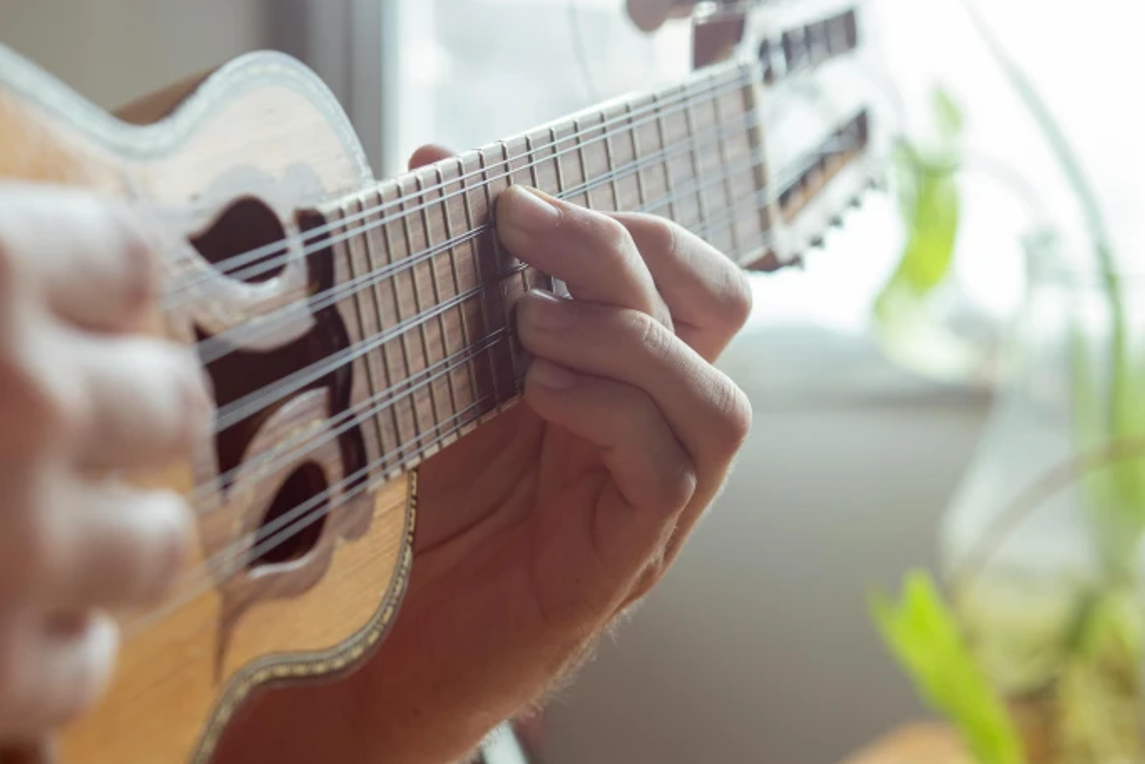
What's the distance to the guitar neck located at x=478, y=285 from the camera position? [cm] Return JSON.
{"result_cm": 51.5}
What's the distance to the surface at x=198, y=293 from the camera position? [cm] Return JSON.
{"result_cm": 44.2}
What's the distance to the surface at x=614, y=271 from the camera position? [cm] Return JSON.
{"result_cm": 51.5}
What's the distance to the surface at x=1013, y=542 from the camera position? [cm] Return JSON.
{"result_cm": 81.1}
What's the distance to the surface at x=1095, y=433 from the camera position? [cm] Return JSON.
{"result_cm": 80.8}
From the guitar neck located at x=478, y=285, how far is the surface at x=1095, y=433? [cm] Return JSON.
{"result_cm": 38.9}
